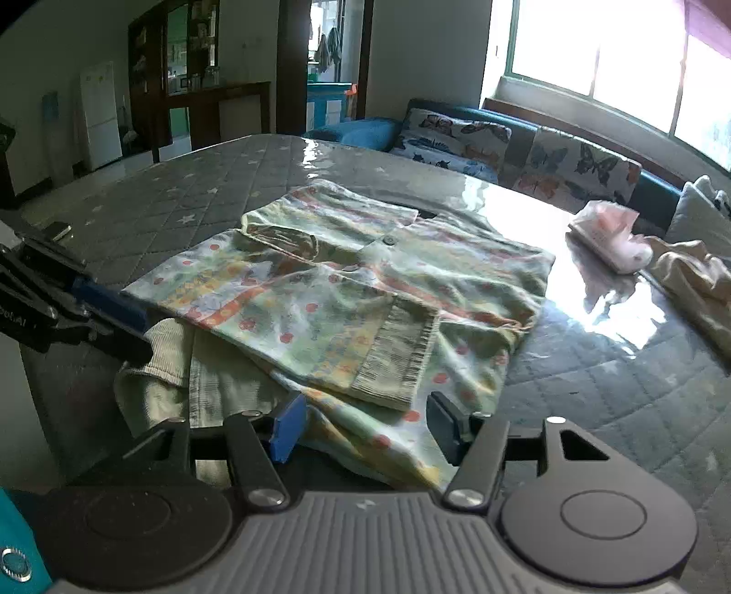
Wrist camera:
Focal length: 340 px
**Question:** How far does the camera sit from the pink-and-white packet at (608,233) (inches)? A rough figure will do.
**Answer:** 14 in

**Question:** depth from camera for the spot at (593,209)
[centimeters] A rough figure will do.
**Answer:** 40 cm

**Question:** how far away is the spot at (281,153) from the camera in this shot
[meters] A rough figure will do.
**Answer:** 0.63 m

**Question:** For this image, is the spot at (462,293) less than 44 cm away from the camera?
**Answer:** yes

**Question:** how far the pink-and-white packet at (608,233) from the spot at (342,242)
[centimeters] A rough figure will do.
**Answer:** 36 cm

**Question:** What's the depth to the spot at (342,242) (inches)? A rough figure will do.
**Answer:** 14 in

